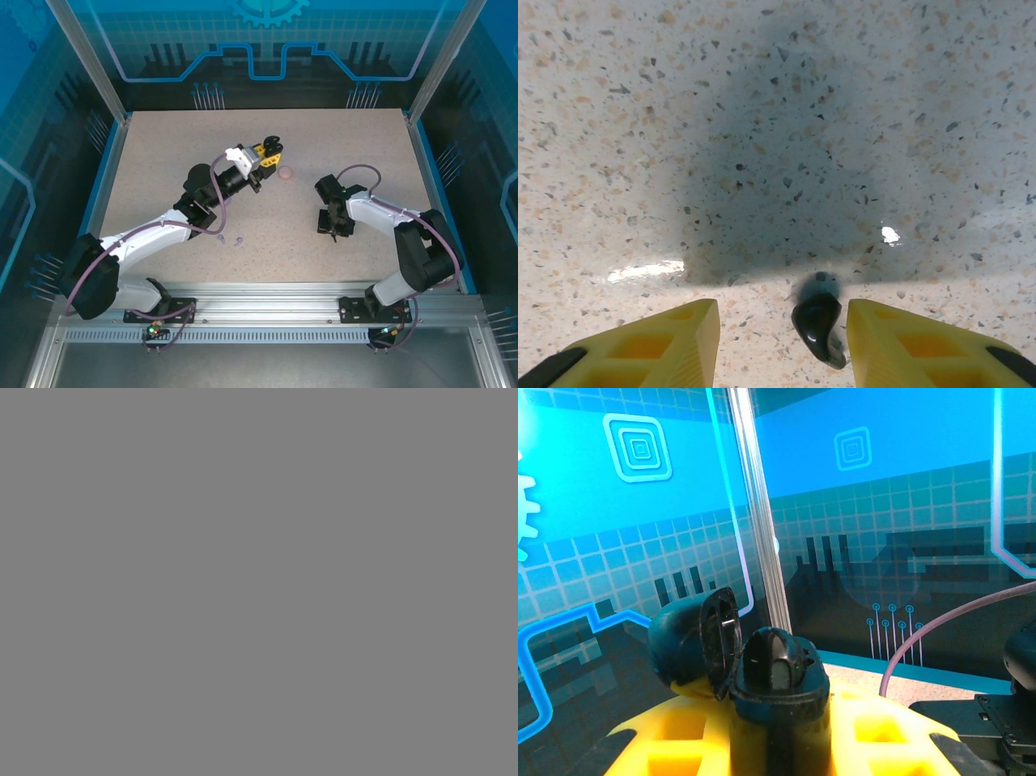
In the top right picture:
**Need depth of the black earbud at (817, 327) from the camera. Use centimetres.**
9.9cm or so.

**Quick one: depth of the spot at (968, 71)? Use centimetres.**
About 8.2cm from the camera.

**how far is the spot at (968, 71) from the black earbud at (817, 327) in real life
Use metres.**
Best guess: 0.085m.

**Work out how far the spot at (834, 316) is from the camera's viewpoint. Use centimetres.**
10.0cm or so.

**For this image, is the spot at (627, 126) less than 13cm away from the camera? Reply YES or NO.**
YES.

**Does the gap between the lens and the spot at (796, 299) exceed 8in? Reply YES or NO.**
NO.

